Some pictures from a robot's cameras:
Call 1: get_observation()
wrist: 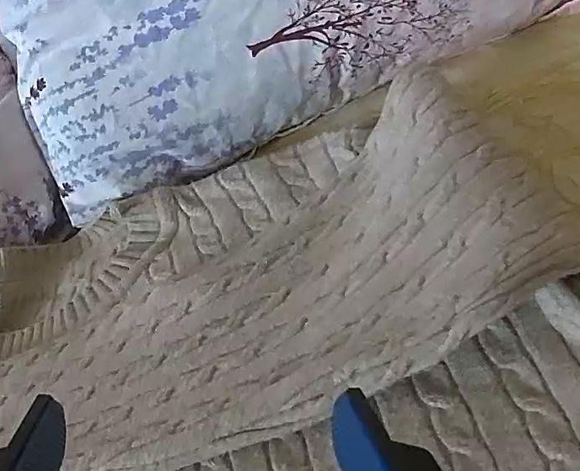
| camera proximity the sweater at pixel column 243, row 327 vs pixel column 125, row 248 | The sweater at pixel column 243, row 327. |
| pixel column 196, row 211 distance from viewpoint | 28.5 cm. |
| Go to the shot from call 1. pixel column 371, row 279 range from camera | 20.1 cm. |
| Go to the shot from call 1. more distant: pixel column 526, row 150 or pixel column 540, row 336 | Pixel column 526, row 150. |
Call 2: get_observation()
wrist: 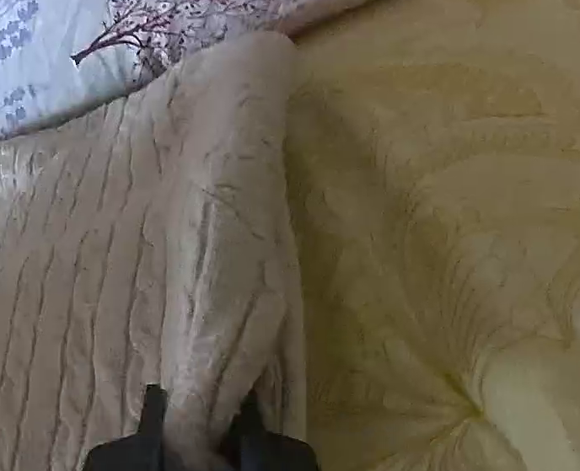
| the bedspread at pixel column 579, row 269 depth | 14.3 cm. |
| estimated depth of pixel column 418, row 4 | 26.4 cm. |
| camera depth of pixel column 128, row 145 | 24.3 cm. |
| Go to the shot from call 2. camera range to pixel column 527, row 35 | 21.1 cm. |
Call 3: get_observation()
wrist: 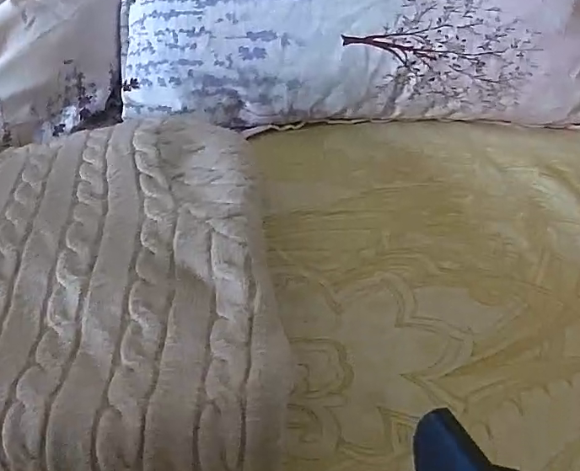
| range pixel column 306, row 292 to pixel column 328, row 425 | 7.0 cm. |
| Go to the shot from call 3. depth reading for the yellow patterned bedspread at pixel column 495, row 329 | 21.0 cm. |
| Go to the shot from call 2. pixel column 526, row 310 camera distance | 14.5 cm. |
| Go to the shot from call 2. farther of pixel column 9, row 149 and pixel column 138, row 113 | Pixel column 9, row 149. |
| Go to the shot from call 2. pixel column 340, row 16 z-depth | 29.3 cm. |
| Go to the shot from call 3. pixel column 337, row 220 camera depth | 27.5 cm. |
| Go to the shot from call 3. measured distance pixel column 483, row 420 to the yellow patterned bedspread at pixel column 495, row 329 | 4.8 cm. |
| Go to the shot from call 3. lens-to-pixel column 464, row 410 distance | 17.7 cm. |
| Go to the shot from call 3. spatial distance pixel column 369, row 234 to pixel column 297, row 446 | 12.7 cm. |
